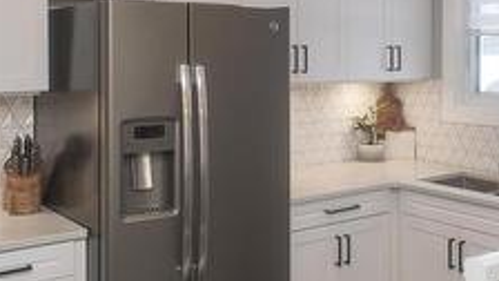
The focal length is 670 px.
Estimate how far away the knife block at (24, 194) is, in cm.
276.2
